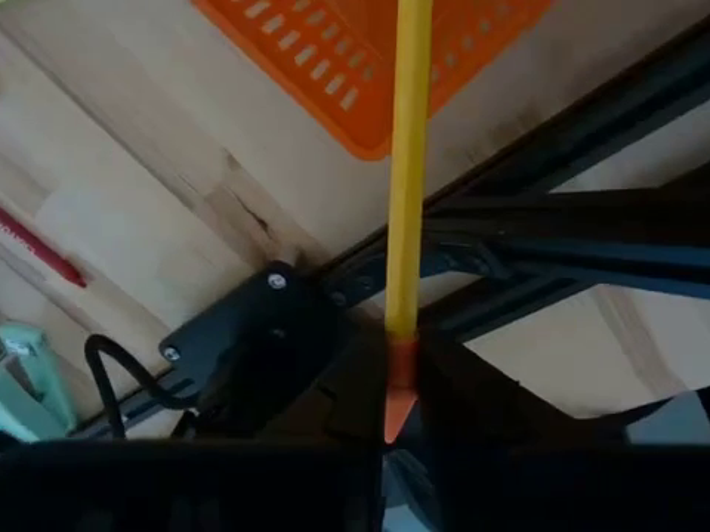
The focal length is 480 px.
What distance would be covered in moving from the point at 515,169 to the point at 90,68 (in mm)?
204

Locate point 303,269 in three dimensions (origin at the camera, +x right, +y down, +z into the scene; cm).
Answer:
(-2.9, 0.2, 27.5)

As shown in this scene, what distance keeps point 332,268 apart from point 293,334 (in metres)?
0.043

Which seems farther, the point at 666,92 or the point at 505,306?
the point at 505,306

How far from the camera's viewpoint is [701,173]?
199mm

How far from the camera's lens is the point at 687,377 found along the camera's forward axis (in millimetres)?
269

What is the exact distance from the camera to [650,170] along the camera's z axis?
0.674 feet

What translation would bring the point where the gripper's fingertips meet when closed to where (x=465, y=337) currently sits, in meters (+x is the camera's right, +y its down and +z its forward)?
(0.047, 0.019, 0.148)

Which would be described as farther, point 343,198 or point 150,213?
point 150,213

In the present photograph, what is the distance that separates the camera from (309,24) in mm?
176

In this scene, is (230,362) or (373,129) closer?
(373,129)

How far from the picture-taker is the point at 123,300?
320mm

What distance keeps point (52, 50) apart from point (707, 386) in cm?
39.0

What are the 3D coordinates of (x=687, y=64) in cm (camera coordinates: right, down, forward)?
(11.6, -7.1, 16.4)

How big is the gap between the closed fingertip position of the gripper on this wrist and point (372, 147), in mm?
84

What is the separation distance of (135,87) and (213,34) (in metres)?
0.051

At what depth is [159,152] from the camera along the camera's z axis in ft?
0.819

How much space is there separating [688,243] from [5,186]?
1.098 ft

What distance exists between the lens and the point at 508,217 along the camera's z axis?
0.166m

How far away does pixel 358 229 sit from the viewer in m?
0.253

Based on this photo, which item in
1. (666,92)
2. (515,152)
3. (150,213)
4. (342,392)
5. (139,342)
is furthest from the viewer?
(139,342)

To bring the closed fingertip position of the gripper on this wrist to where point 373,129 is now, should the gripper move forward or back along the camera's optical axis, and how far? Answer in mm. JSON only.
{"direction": "forward", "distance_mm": 61}

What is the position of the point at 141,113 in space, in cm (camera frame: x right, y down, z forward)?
(-10.6, -7.6, 23.8)

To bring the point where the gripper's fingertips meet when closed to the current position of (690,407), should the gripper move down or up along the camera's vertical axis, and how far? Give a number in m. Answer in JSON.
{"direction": "down", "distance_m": 0.064}

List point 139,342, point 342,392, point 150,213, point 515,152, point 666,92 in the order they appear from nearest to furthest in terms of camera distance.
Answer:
1. point 342,392
2. point 666,92
3. point 515,152
4. point 150,213
5. point 139,342

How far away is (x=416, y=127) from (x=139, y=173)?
0.214m

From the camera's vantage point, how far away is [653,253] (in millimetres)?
114
